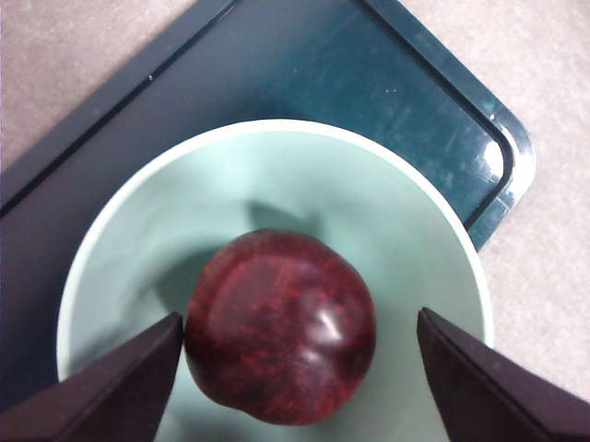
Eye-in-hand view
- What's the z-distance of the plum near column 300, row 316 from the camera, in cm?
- I'd say 11cm.
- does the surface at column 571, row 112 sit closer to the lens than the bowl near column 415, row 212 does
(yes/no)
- No.
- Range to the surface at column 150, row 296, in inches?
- The depth is 6in.
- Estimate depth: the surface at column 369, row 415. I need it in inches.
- About 6in from the camera.
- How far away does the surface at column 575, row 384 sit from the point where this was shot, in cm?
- About 20cm from the camera.
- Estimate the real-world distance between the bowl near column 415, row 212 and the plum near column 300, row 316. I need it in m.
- That's roughly 0.05m.
